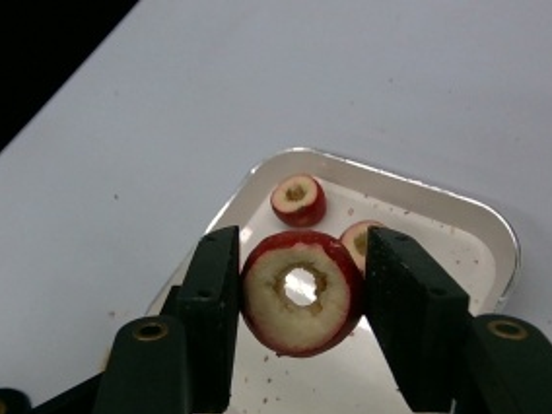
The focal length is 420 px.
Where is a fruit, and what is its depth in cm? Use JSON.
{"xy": [300, 319], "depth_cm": 8.1}
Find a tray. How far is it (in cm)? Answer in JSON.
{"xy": [317, 413], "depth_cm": 18.6}
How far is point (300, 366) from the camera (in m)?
0.20
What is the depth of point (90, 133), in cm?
39.6
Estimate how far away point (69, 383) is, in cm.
25.6
